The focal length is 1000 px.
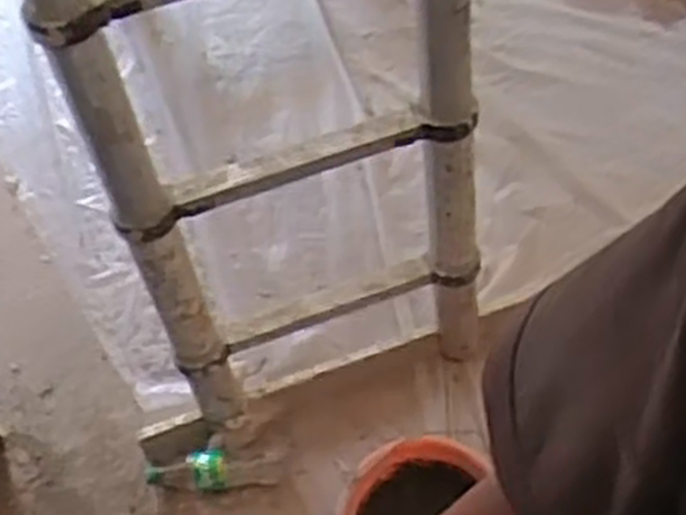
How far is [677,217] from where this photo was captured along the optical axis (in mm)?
357

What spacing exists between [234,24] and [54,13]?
909 mm

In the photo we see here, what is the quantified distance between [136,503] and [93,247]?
0.45 m

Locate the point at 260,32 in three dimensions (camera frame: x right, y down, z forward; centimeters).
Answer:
(-15.1, -41.4, 184.0)

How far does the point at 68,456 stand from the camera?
5.114 feet

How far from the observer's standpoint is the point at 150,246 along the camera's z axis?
118.8 centimetres

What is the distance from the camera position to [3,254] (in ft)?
5.74

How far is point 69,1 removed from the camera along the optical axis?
3.101 ft

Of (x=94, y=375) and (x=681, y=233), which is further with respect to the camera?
(x=94, y=375)

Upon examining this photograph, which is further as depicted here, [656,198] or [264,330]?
[656,198]

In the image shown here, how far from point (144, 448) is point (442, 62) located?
0.78 m

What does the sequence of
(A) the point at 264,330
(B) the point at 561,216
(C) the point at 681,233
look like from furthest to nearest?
(B) the point at 561,216 > (A) the point at 264,330 > (C) the point at 681,233

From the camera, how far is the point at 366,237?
1710 millimetres

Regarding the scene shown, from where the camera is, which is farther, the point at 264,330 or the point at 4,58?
the point at 4,58

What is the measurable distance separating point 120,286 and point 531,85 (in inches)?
31.70

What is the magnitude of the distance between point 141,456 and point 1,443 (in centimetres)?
22.4

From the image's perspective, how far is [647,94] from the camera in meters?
1.80

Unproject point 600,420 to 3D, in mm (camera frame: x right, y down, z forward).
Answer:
(98, 62, 387)

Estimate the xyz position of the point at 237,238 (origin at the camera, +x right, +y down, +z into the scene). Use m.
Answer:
(-0.180, -0.032, 1.704)

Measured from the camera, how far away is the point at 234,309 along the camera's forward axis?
68.16 inches

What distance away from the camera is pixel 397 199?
1.78 m

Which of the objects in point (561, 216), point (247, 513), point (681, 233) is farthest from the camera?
point (561, 216)

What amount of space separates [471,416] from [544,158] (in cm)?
48.2
